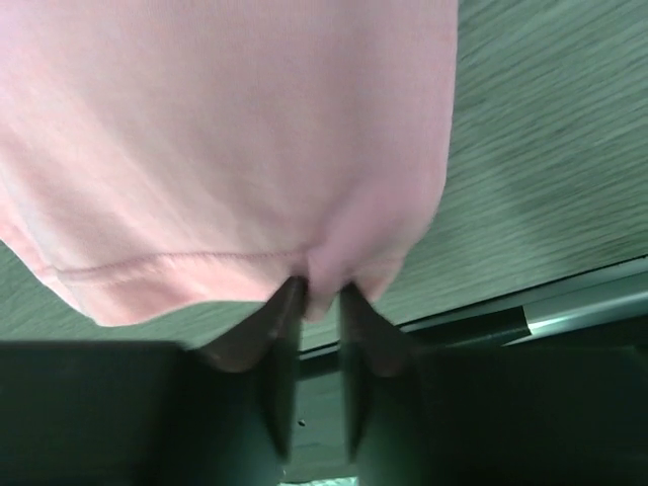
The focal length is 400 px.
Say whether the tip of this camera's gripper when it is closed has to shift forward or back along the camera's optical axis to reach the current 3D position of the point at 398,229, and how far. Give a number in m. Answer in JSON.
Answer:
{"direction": "back", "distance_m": 0.026}

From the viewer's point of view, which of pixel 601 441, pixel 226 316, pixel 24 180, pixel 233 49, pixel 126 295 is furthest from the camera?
pixel 226 316

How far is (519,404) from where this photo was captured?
3.2 cm

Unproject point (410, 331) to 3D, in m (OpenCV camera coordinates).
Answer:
(0.034, 0.036, 0.161)

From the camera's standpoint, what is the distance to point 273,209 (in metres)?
0.128

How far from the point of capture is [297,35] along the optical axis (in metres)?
0.095

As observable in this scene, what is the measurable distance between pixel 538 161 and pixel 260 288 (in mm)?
101

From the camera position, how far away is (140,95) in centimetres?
11.1

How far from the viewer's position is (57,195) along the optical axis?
0.135m

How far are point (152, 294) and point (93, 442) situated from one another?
13.4 centimetres

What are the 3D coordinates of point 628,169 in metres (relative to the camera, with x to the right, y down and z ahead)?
(0.081, -0.020, 0.105)

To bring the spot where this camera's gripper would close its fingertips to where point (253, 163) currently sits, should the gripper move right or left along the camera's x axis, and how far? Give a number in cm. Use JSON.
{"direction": "left", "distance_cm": 1.9}

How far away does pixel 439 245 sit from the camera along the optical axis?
13.2 centimetres

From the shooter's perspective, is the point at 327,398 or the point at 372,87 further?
the point at 327,398

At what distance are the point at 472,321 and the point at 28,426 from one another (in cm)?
14.5

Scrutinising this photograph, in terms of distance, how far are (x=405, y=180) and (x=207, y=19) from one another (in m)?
0.066

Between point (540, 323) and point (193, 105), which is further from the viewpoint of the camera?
point (540, 323)

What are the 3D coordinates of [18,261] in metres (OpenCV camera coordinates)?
(-0.133, 0.008, 0.171)

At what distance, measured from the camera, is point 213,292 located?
15.8 centimetres

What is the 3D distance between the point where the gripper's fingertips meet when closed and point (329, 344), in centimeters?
4.0

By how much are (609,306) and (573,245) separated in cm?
3.0

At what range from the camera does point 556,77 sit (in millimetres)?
93

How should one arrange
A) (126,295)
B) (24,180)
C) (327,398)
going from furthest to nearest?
1. (327,398)
2. (126,295)
3. (24,180)

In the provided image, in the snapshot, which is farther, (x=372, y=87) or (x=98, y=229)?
(x=98, y=229)

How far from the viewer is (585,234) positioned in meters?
0.120

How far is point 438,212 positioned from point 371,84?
4.6 cm

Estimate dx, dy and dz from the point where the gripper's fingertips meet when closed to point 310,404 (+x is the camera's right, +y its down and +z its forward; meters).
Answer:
(-0.005, 0.067, 0.059)
